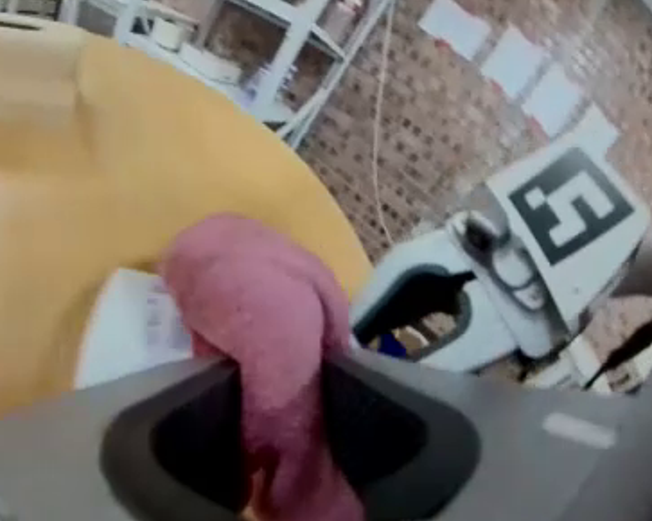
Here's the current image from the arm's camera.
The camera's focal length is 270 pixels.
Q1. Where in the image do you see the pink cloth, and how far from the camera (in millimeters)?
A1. (254, 299), 103 mm

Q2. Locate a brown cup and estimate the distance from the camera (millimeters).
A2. The camera can't see the brown cup from here.

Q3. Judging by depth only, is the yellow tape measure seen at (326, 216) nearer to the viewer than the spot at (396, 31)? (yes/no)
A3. I'd need a view that shows the yellow tape measure, and this one doesn't.

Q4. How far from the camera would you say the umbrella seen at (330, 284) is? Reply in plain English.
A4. I don't see any umbrella in this image.

